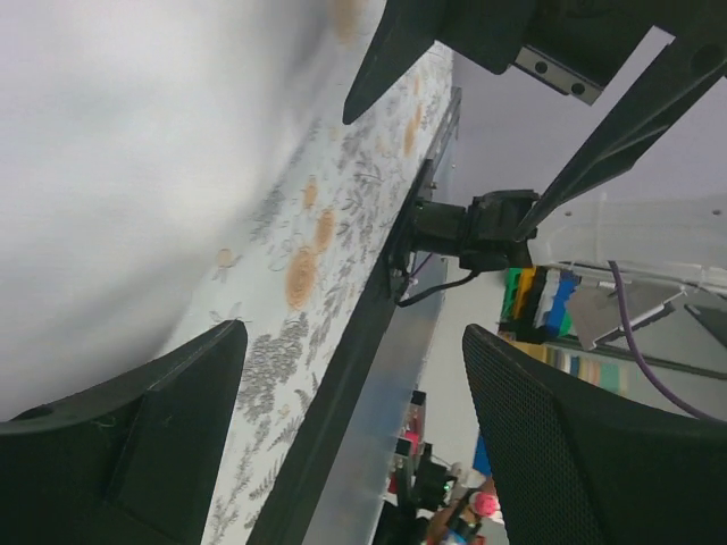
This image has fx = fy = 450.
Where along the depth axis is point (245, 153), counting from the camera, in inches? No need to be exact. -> Around 8 in.
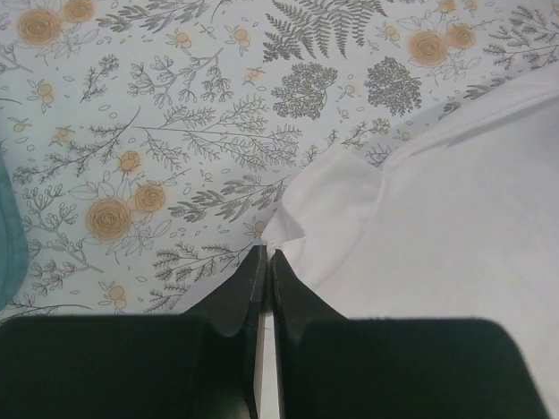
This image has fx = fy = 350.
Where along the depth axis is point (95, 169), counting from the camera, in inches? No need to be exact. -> Around 12 in.
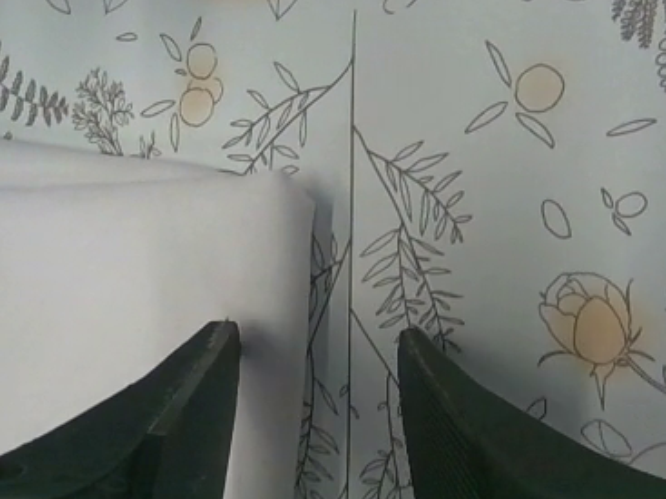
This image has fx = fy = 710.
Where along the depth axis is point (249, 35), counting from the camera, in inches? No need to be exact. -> Around 6 in.
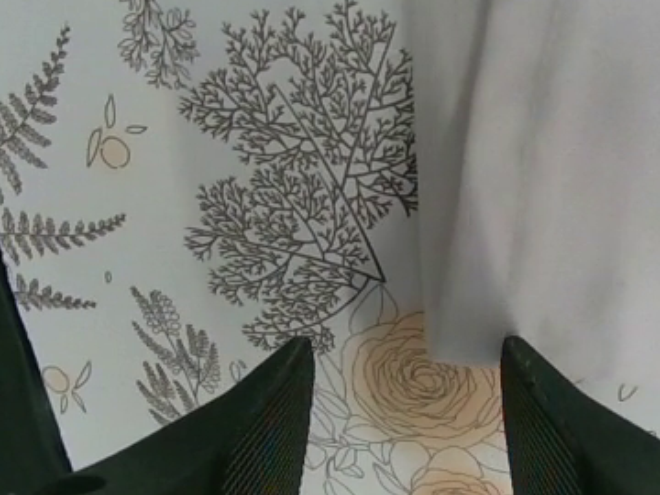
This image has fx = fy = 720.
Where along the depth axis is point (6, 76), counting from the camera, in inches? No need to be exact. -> Around 7 in.
